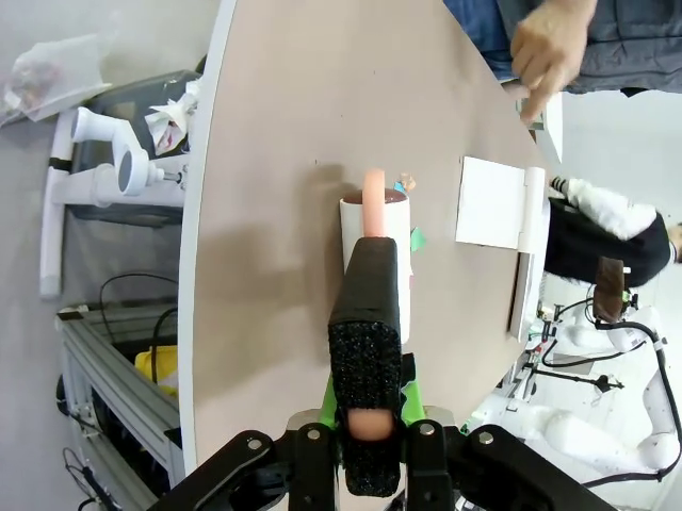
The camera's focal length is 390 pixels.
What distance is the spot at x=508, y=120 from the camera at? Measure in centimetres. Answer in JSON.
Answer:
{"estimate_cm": 61.1}
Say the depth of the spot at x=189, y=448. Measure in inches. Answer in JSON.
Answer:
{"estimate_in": 7.1}
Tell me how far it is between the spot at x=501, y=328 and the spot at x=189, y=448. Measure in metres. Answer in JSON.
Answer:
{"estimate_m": 0.709}
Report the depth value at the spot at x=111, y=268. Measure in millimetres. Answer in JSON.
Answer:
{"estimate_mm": 882}
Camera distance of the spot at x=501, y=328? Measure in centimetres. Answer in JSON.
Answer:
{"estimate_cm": 75.3}
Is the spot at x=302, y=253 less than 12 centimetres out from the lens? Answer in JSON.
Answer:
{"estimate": false}
